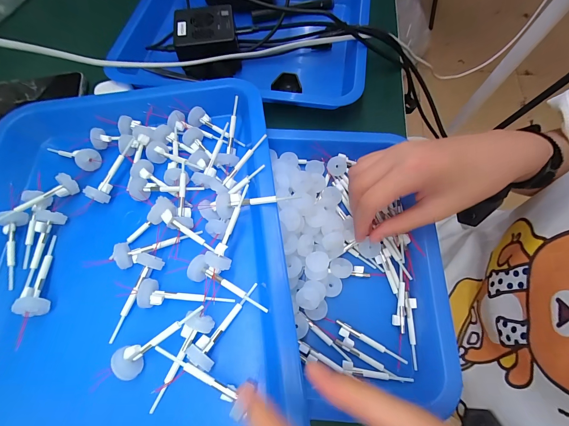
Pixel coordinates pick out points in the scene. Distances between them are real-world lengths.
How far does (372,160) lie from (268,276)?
0.427 ft

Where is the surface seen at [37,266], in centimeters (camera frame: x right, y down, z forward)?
(-20.2, 4.4, 21.8)

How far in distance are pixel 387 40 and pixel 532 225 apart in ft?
0.935

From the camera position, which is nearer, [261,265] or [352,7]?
[261,265]

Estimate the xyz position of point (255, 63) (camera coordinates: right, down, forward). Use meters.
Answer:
(-0.040, -0.205, 0.365)

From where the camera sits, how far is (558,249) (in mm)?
240

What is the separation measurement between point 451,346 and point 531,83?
1.978 meters

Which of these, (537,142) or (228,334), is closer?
(228,334)

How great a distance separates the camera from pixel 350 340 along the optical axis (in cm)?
23.5

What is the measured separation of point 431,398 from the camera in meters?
0.199

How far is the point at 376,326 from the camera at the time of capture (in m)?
0.243

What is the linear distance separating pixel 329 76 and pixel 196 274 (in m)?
0.352

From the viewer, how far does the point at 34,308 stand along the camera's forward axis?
194mm

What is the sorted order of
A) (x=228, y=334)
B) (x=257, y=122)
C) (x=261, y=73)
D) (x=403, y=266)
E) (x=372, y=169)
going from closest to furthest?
(x=228, y=334), (x=372, y=169), (x=403, y=266), (x=257, y=122), (x=261, y=73)

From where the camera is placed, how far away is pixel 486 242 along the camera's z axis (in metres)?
0.365

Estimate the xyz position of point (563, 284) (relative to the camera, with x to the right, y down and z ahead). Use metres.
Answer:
(0.240, 0.062, 0.229)

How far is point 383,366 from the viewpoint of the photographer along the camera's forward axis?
0.756 feet

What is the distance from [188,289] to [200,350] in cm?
5.0

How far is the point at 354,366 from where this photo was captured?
22.9 centimetres

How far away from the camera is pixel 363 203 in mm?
216

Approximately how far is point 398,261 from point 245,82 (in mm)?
233

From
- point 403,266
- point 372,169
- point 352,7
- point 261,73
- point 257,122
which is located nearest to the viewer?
point 372,169

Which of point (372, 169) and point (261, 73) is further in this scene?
point (261, 73)
